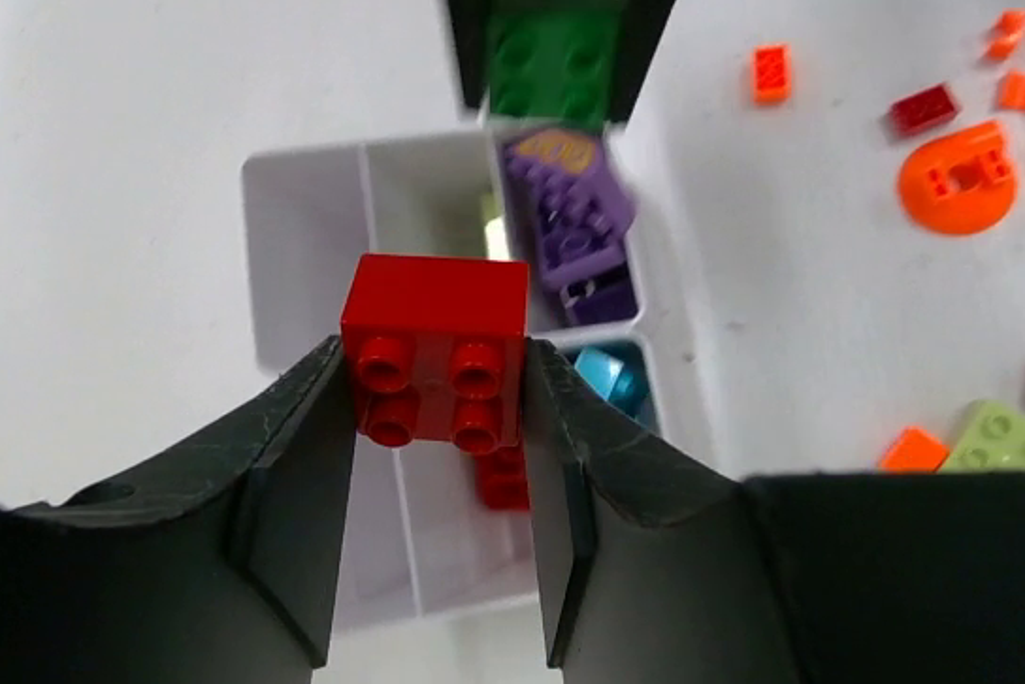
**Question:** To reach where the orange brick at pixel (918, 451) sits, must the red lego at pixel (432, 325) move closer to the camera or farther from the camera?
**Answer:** farther

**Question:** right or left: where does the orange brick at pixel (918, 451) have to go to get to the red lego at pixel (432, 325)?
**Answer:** left

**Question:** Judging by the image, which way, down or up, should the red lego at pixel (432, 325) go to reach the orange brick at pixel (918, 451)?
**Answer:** down

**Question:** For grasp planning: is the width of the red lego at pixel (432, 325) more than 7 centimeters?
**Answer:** No

